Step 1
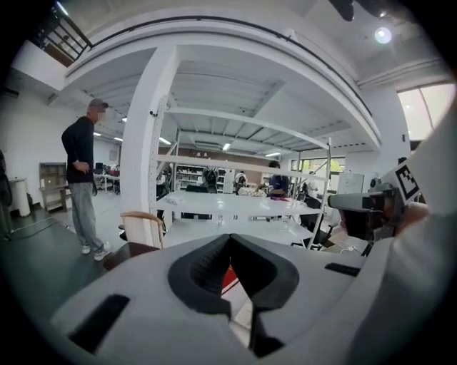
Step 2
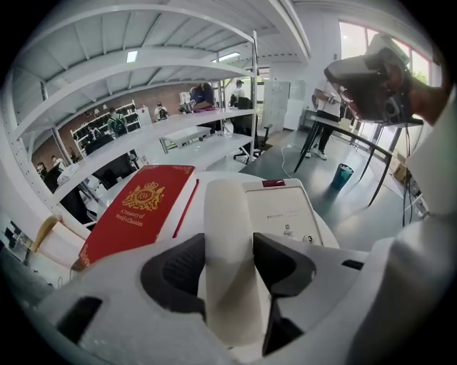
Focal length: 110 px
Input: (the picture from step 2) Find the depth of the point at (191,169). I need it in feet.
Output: Estimated at 0.8 ft.
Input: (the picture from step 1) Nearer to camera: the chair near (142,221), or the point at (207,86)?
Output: The chair near (142,221) is closest.
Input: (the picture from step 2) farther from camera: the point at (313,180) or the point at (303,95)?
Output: the point at (303,95)
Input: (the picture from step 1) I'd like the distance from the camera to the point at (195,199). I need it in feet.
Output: About 3.8 ft from the camera.
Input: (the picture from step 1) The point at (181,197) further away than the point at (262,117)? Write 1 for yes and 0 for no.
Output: 0
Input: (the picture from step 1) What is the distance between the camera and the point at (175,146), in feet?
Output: Close to 4.3 ft.
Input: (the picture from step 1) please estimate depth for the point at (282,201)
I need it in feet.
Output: It's 4.7 ft away.
